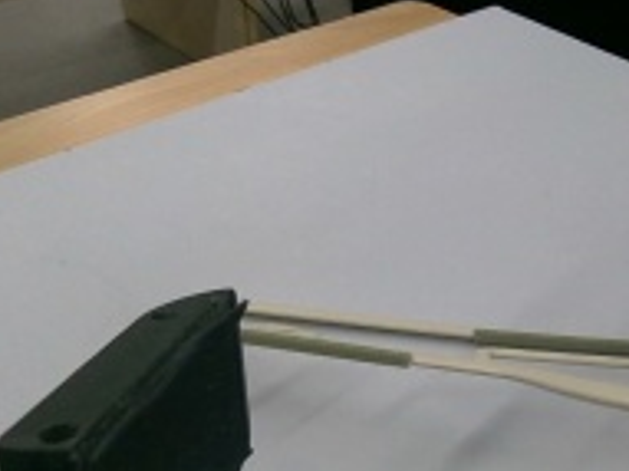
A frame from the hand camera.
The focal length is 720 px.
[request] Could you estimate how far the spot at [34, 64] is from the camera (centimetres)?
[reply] About 195.5 centimetres.
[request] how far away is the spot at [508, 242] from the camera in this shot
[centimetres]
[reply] It's about 37.9 centimetres away.
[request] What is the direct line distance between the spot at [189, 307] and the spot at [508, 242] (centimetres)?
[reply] 30.9 centimetres
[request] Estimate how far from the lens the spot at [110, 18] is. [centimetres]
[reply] Maybe 219.4 centimetres.
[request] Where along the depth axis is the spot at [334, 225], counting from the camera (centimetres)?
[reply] Maybe 39.7 centimetres.
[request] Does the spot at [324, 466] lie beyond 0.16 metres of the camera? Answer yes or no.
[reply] Yes.
